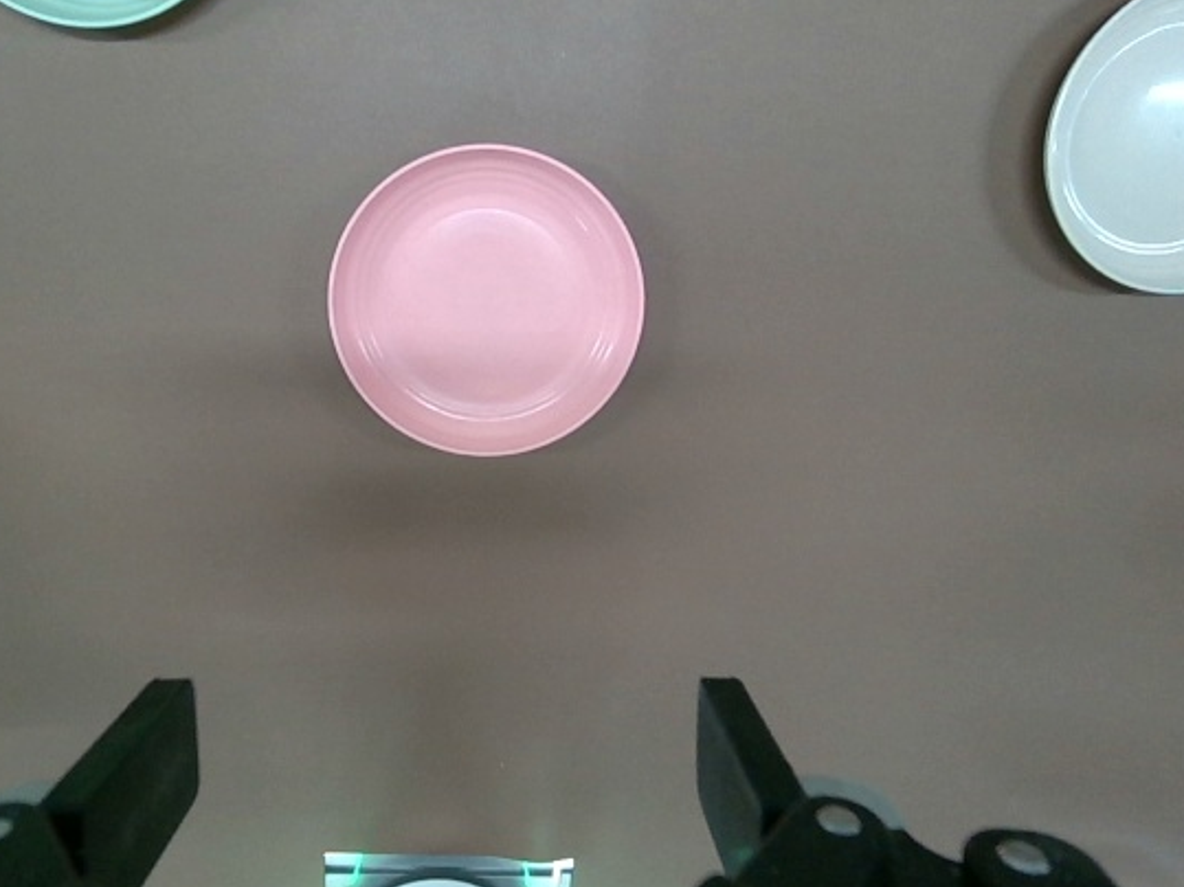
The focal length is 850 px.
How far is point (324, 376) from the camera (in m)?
0.569
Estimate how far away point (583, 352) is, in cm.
55.9
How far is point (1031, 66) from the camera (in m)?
0.530
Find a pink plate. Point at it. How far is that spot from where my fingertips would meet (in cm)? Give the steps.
Where the fingertips would meet: pixel (449, 698), depth ≈ 16.4 cm
Pink plate: pixel (484, 273), depth ≈ 55.1 cm
Ahead = object depth − fingertip depth = 55.1 − 16.4 = 38.7 cm
Right of the fingertips ≈ -0.2 cm
Down from the fingertips ≈ -12.9 cm
Straight-line distance = √(ahead² + right² + down²) = √(38.7² + (-0.2)² + (-12.9)²) = 40.8 cm
